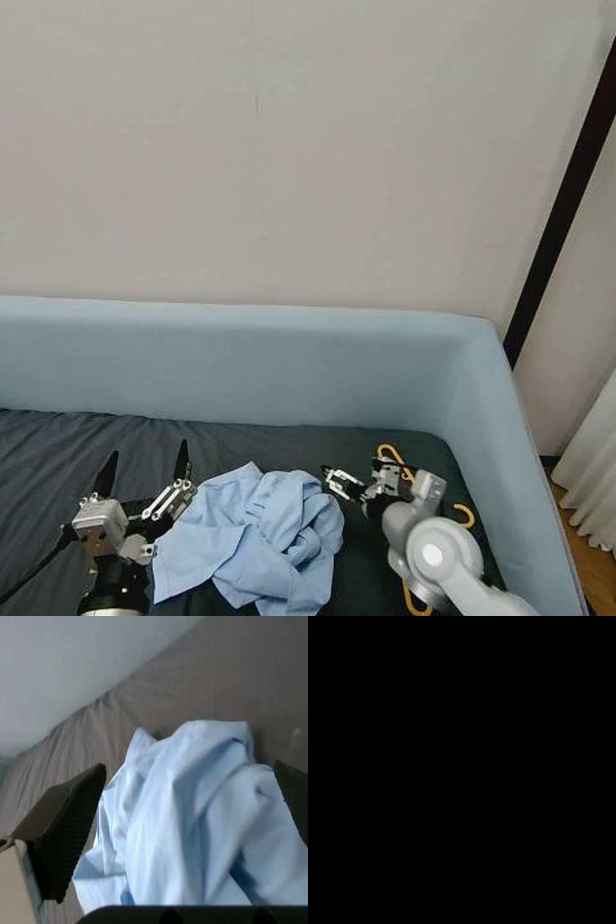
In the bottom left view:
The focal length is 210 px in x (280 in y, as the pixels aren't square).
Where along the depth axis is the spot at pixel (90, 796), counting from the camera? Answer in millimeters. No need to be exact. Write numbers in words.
one hundred five millimetres
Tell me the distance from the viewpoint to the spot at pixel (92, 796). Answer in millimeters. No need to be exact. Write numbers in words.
one hundred eight millimetres
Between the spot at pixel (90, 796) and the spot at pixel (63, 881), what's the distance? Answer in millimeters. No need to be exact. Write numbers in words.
thirty-one millimetres
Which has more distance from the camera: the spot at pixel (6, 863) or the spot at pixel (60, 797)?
the spot at pixel (60, 797)
